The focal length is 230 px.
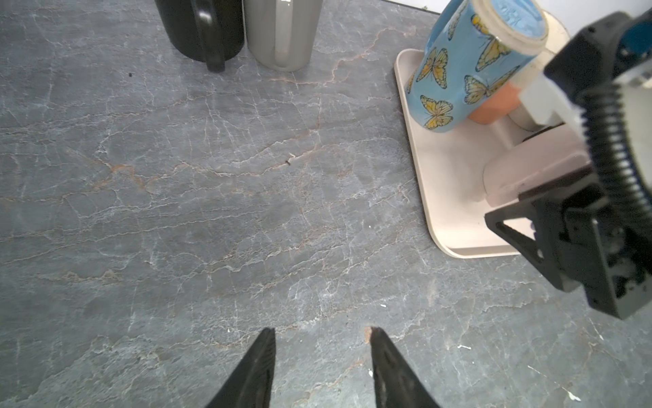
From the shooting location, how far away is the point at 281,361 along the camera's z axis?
18.3 centimetres

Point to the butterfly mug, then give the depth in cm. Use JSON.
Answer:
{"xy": [455, 67], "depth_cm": 22.7}

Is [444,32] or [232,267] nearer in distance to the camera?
[232,267]

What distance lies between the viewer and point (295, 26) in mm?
223

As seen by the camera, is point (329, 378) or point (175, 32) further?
point (175, 32)

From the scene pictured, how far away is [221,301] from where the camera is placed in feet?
0.609

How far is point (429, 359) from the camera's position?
21.3 cm

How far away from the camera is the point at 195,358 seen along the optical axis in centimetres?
17.1

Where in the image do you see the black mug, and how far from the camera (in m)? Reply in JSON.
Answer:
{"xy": [187, 28], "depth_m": 0.214}

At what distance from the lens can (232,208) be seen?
0.686ft

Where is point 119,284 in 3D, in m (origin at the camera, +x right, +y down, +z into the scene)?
(-0.155, 0.054, 0.173)

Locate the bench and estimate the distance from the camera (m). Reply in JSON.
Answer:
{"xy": [211, 177], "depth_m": 0.213}

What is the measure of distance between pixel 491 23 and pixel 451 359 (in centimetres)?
28.3

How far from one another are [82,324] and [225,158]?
156 mm

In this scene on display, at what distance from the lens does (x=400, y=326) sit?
215 millimetres

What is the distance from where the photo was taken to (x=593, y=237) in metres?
0.127

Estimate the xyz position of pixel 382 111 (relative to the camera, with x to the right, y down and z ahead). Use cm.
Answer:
(7.4, -11.4, 28.9)

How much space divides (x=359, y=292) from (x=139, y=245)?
190mm

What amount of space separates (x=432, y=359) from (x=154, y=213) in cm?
27.7

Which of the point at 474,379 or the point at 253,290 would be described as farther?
the point at 474,379
